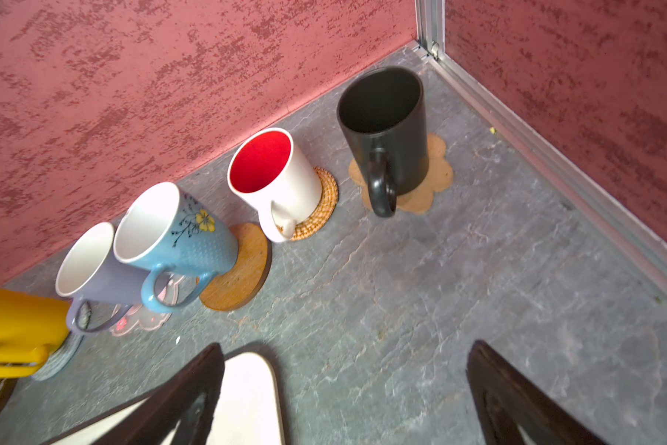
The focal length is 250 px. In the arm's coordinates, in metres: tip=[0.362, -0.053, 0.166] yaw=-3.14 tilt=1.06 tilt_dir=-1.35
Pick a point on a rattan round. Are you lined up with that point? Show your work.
Rattan round: pixel (324, 204)
Spot straight below the gripper: (405, 374)
Error right in the picture ≈ -0.081 m
Error up in the picture ≈ 0.178 m
Picture right, in the arm's axes = (cos(yaw), sin(yaw)) = (cos(-3.14), sin(-3.14)) = (-1.000, -0.002)
Picture up, in the arm's axes = (-sin(yaw), cos(yaw)) = (0.002, -1.000)
Move = error right · picture right + error up · picture up = -0.081 · (-1.000, -0.002) + 0.178 · (0.002, -1.000) = (0.081, -0.178) m
Goal = tip + move = (0.362, -0.053) + (0.081, -0.178) = (0.443, -0.231) m
Distance to move = √(0.081² + (-0.178)²) = 0.196 m
Lined up (within 0.02 m)? 0.196 ≥ 0.02, so no
